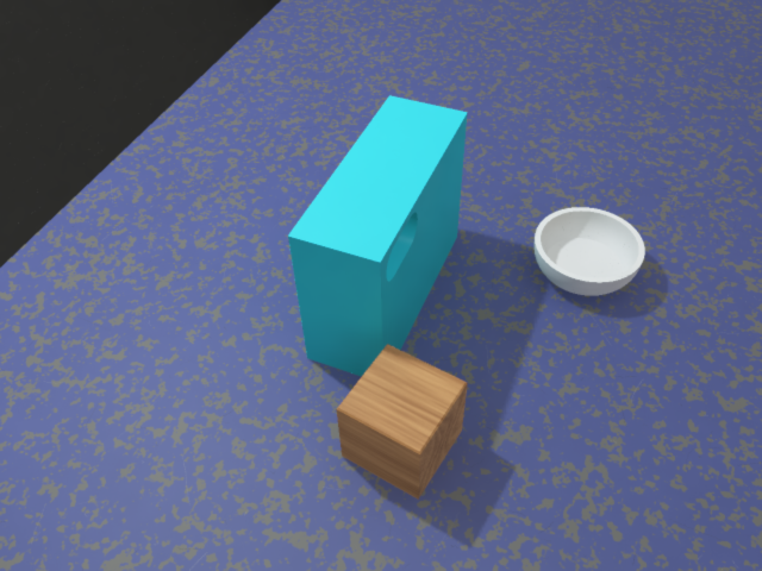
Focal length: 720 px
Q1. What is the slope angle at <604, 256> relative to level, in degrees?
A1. 0 deg

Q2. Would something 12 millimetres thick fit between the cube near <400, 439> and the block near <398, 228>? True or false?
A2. False

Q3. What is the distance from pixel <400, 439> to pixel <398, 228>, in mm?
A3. 107 millimetres

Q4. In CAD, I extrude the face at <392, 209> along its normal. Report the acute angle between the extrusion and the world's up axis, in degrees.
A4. 0 deg

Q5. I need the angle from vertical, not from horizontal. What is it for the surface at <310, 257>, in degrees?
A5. 0 deg

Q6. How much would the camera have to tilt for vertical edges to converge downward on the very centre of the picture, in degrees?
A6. 42 deg

